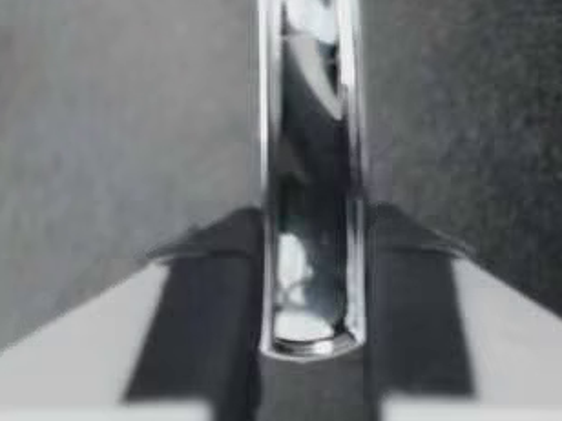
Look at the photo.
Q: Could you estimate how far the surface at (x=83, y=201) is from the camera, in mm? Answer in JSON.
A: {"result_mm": 261}
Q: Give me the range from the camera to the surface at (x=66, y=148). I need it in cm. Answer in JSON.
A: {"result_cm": 26.1}
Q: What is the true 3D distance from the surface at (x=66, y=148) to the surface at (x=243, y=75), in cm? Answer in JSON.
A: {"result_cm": 4.6}
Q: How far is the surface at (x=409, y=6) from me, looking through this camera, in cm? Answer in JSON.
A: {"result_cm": 23.3}
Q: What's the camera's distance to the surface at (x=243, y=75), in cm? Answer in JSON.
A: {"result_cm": 24.3}
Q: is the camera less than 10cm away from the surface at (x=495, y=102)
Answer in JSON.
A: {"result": false}
